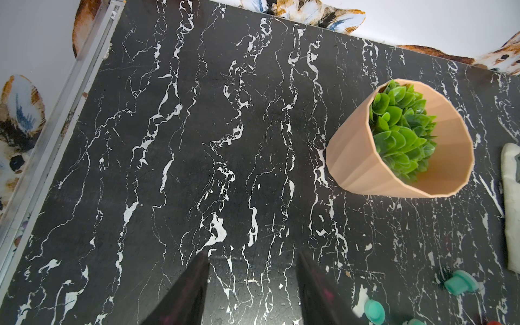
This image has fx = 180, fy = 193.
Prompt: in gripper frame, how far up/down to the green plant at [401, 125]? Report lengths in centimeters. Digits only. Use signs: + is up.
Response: 2.8

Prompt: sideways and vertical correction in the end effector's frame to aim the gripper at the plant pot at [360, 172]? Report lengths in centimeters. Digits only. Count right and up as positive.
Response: 12.9, -2.6

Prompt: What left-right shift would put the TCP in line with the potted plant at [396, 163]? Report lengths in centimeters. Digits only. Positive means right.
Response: 16.0

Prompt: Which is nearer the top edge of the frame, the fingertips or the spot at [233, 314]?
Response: the fingertips

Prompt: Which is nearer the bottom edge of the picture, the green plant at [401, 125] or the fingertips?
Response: the fingertips

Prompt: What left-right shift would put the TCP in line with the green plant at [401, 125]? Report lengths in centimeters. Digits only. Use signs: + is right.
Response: 16.1

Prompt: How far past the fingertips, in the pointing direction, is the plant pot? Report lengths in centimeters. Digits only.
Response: 12.8

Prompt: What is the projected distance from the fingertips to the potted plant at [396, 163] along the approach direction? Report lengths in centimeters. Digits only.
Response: 11.7

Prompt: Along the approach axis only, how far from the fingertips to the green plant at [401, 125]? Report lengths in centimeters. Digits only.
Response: 12.9

